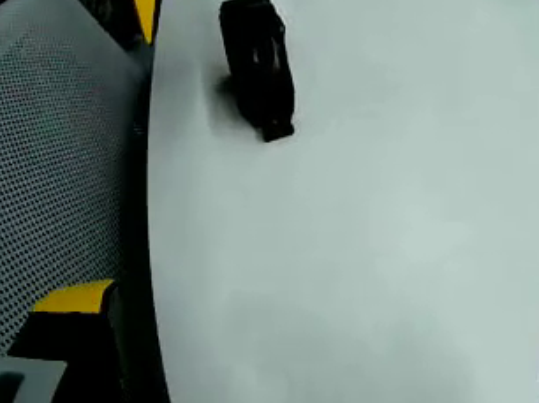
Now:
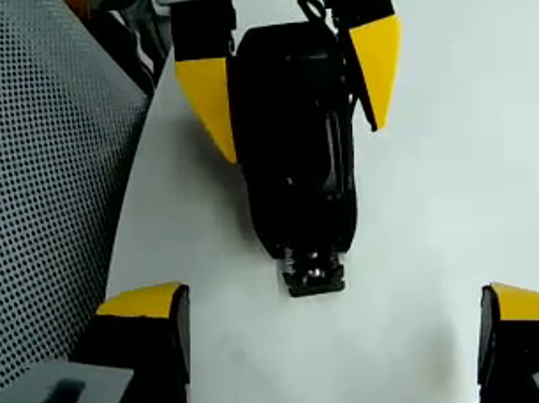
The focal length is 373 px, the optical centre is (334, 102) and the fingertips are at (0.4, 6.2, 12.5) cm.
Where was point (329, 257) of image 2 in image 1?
[284, 122]
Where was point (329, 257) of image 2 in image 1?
[284, 122]
